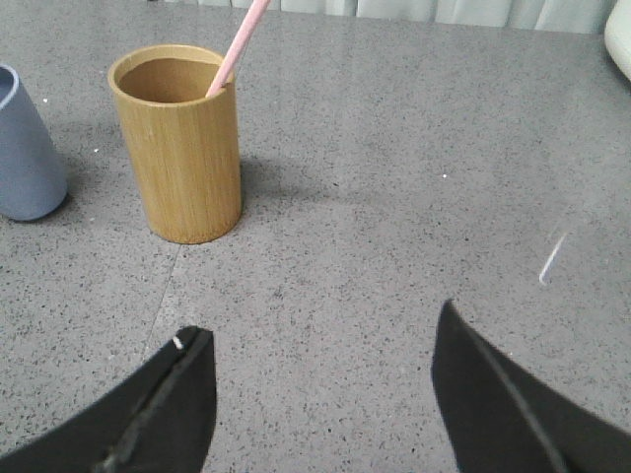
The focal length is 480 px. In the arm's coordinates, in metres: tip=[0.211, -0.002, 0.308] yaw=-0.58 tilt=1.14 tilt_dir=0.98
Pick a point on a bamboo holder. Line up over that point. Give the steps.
Bamboo holder: at (182, 149)
Spot straight below the gripper: below the image
Error right in the image: about -0.088 m
Error up in the image: about 0.207 m
Image right, in the arm's axes = (cos(yaw), sin(yaw)) = (cos(-0.58), sin(-0.58)) = (0.836, -0.548)
Image up, in the arm's axes = (-sin(yaw), cos(yaw)) = (0.548, 0.836)
Move = error right * image right + error up * image up = -0.088 * (0.836, -0.548) + 0.207 * (0.548, 0.836) = (0.040, 0.221) m
Goal = tip + move = (0.211, -0.002) + (0.040, 0.221) = (0.251, 0.219) m
Length of the move = sqrt(0.040^2 + 0.221^2) = 0.225 m
Already lined up (within 0.02 m)? 0.225 >= 0.02, so no
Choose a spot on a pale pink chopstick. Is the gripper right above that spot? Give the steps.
Pale pink chopstick: at (237, 45)
Spot straight below the gripper: below the image
Error right in the image: about -0.047 m
Error up in the image: about 0.225 m
Image right, in the arm's axes = (cos(yaw), sin(yaw)) = (cos(-0.58), sin(-0.58)) = (0.836, -0.548)
Image up, in the arm's axes = (-sin(yaw), cos(yaw)) = (0.548, 0.836)
Move = error right * image right + error up * image up = -0.047 * (0.836, -0.548) + 0.225 * (0.548, 0.836) = (0.084, 0.214) m
Goal = tip + move = (0.211, -0.002) + (0.084, 0.214) = (0.295, 0.212) m
Length of the move = sqrt(0.084^2 + 0.214^2) = 0.230 m
Lined up (within 0.02 m)? 0.230 >= 0.02, so no
